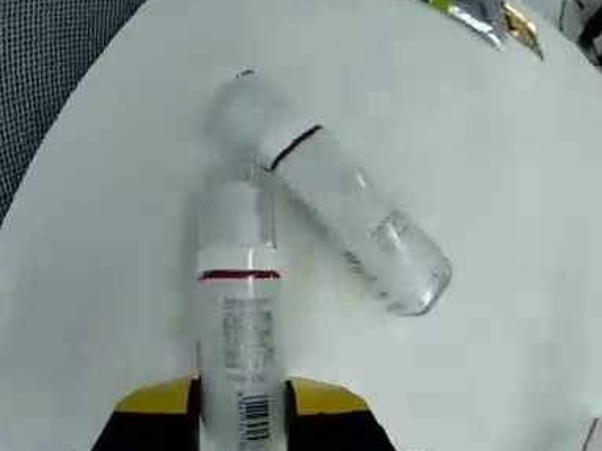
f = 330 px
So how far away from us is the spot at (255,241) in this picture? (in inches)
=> Around 4.5 in.
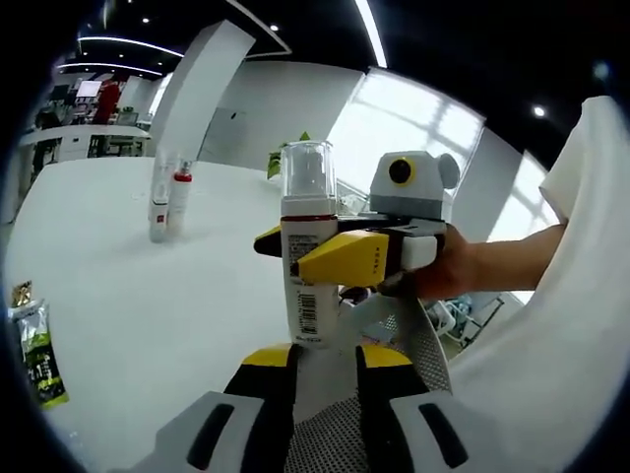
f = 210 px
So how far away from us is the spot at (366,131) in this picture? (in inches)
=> Around 91.1 in.
